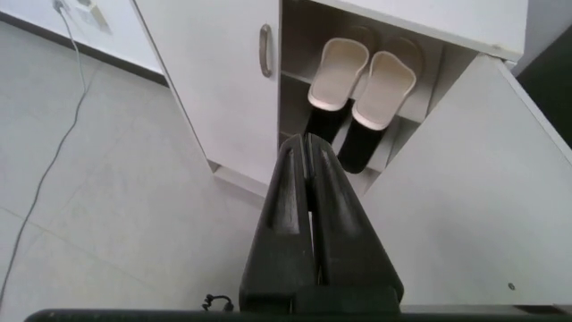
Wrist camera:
Query: How far from pixel (118, 114) is pixel (15, 144) in cm?
Result: The 3D distance between pixel (15, 144) and pixel (118, 114) comes to 42.4 centimetres.
Query: please estimate depth for pixel (37, 258)
[cm]
Result: In this image, the depth of pixel (37, 258) is roughly 101.5 centimetres.
Query: Find the distance between pixel (86, 271) and pixel (37, 258). [cm]
Result: The Euclidean distance from pixel (86, 271) to pixel (37, 258) measures 19.2 centimetres.
Query: Is pixel (118, 114) or is pixel (144, 222) the farther one from the camera?
Result: Ranking pixel (118, 114) and pixel (144, 222) by depth, the farther comes out as pixel (118, 114).
Query: please estimate depth for pixel (15, 144)
[cm]
Result: The distance between the camera and pixel (15, 144) comes out to 118.0 centimetres.
Query: How far into the scene is pixel (26, 191), counting from the camera in cm?
Result: The distance from the camera to pixel (26, 191) is 109.4 centimetres.
